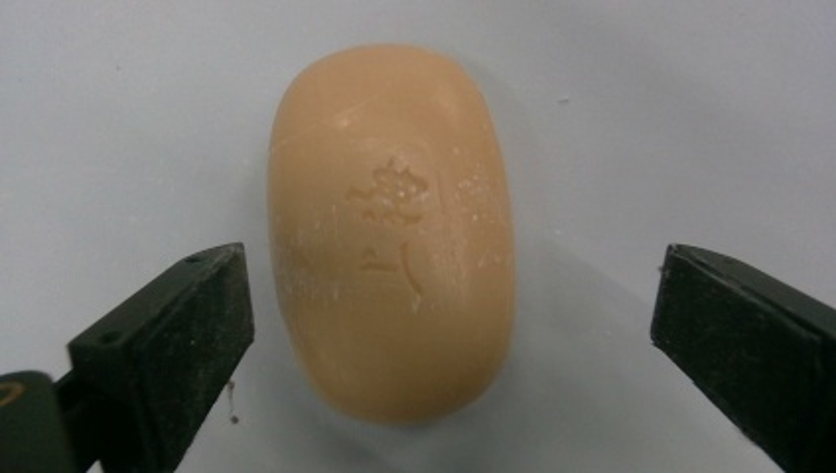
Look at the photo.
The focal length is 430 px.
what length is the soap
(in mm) 87
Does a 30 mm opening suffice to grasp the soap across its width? nope
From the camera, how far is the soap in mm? 90
